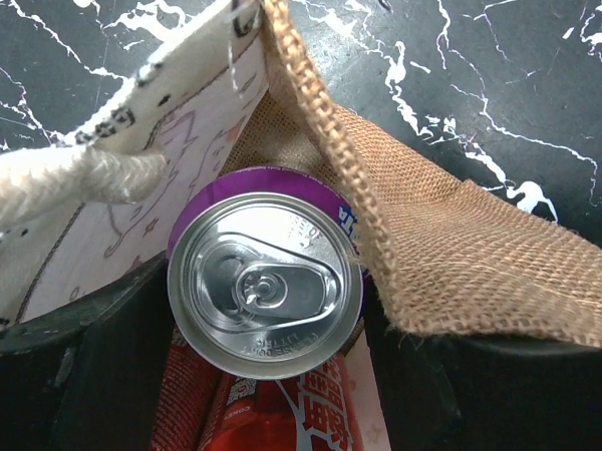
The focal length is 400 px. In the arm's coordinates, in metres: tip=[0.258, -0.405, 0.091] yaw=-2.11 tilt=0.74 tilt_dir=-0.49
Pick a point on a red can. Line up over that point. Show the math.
Red can: pixel (302, 413)
Where the gripper would land: (268, 263)
Gap right in the image ~ 0.013 m
Gap up in the image ~ -0.047 m
Image right, in the arm's axes = (cos(yaw), sin(yaw)) = (cos(-2.11), sin(-2.11)) = (-0.513, -0.858)
Image up, in the arm's axes = (-sin(yaw), cos(yaw)) = (0.858, -0.513)
Move = gap right * image right + gap up * image up = 0.013 * (-0.513, -0.858) + (-0.047) * (0.858, -0.513) = (-0.047, 0.013) m
Target = tip + move = (0.258, -0.405) + (-0.047, 0.013) = (0.211, -0.392) m
Length of the move = sqrt((-0.047)**2 + 0.013**2) = 0.049 m
Lined up before moving (within 0.02 m)? 0.049 >= 0.02, so no
